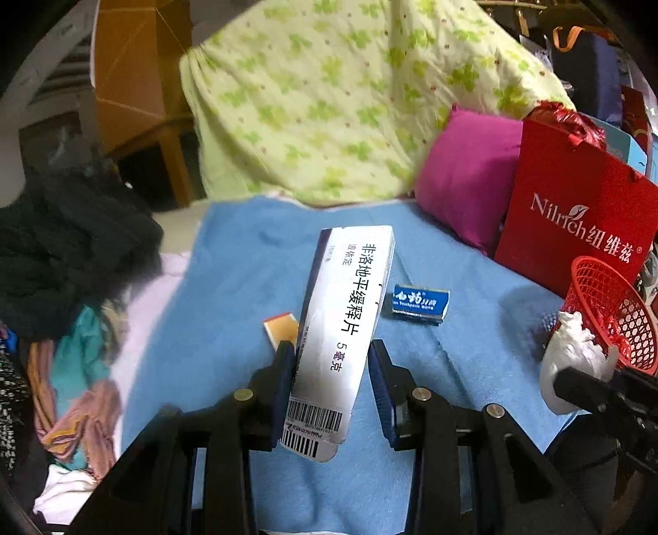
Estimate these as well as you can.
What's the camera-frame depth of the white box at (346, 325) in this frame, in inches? 4.3 in
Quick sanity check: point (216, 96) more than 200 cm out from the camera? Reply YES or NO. NO
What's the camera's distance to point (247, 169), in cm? 95.5 cm
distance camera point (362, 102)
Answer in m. 0.832 m
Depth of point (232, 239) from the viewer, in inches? 25.7 in
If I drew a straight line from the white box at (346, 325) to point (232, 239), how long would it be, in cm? 62.2 cm
